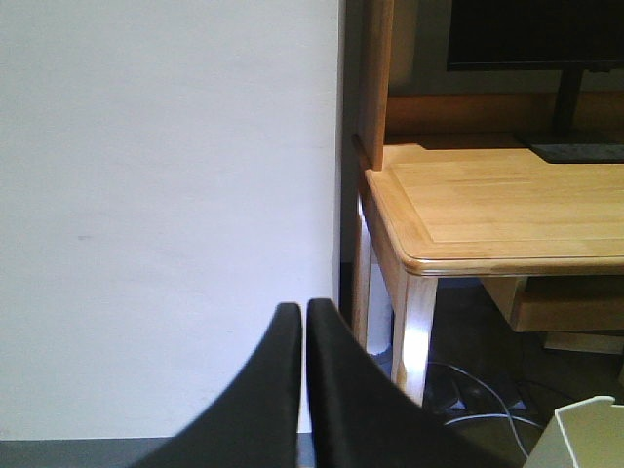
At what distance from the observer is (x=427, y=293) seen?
0.600m

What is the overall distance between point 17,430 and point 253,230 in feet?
2.421

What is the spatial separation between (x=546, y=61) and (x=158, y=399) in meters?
0.977

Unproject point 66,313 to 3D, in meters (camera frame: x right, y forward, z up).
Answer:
(-0.454, 0.938, -0.192)

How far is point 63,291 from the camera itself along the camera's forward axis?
3.002 feet

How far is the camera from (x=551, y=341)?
1.489 m

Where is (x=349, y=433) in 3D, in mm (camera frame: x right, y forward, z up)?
(6, 66, -30)

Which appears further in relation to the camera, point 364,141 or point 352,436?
point 364,141

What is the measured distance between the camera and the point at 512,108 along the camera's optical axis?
0.925m

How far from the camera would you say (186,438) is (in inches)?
2.58

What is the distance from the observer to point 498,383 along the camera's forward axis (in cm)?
135.6

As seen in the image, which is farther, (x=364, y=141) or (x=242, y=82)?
(x=364, y=141)

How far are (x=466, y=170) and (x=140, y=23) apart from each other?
56.3cm

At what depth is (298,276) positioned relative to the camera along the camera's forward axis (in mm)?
906

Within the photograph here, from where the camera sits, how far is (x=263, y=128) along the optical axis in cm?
78.5

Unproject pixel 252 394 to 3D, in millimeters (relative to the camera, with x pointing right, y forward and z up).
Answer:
(-8, 77, -29)

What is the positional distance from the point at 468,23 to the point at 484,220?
0.350 m

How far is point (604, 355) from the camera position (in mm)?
1453

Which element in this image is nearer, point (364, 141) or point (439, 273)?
point (439, 273)

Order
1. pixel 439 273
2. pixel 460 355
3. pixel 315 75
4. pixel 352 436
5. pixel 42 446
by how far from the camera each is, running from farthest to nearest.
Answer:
pixel 460 355 > pixel 42 446 > pixel 315 75 > pixel 439 273 > pixel 352 436

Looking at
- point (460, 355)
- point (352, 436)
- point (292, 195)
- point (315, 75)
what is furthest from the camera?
point (460, 355)

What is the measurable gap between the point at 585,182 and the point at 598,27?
0.261 m

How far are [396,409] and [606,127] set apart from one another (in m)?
1.053
